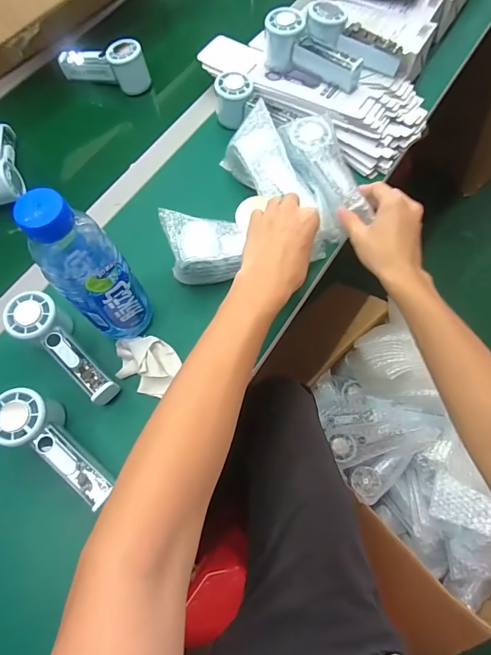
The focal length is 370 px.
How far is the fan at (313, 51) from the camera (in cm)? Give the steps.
Edge pixels: (265, 61), (363, 61)
Actual size ~ 14.4 cm
Apparent size = 363 - 265 = 98 px
Depth = focal length * actual size / apparent size = 370 * 14.4 / 98 = 54.4 cm
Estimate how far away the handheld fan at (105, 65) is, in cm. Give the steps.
Edge pixels: (59, 67), (147, 67)
Actual size ~ 14.9 cm
Apparent size = 147 - 59 = 88 px
Depth = focal length * actual size / apparent size = 370 * 14.9 / 88 = 62.6 cm
